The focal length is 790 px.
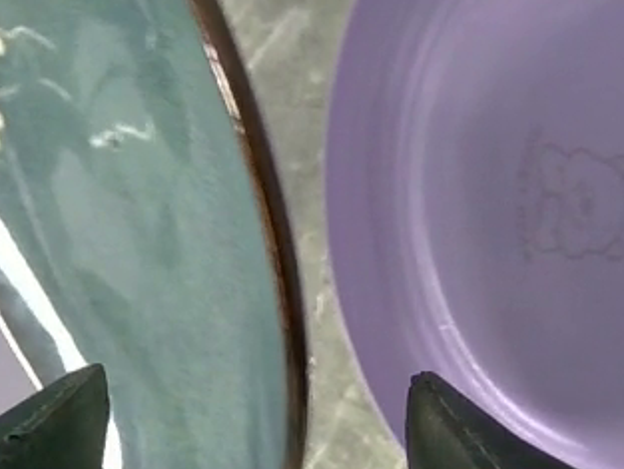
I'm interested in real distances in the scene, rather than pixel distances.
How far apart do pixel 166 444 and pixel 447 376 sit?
0.12m

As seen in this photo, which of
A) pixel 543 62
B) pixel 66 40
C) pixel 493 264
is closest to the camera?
pixel 66 40

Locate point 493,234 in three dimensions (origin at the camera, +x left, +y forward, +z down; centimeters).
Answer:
(-5.7, 25.1, 0.0)

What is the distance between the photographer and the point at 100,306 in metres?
0.21

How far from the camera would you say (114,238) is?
0.617ft

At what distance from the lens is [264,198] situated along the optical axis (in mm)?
115

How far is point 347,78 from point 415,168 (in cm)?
4.0

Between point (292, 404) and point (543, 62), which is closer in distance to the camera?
point (292, 404)

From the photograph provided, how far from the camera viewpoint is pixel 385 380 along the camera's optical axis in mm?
275

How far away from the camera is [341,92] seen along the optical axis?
28.2 centimetres

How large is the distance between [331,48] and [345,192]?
0.08 m

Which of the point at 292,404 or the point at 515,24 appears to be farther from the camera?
the point at 515,24

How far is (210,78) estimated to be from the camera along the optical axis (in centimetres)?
11.7

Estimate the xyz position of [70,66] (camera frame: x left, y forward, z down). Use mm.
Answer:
(56, 182, -39)

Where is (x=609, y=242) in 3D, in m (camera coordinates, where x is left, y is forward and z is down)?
(-0.078, 0.210, 0.002)

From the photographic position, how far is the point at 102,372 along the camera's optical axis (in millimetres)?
139

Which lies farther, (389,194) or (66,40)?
(389,194)

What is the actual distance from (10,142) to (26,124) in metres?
0.02

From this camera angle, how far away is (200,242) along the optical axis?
0.15 meters

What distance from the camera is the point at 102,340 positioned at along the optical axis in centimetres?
21.1

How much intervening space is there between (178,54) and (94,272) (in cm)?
9.4

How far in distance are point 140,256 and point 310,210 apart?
0.645ft

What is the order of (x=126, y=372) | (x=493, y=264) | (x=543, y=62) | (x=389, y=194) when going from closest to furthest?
(x=126, y=372)
(x=543, y=62)
(x=493, y=264)
(x=389, y=194)
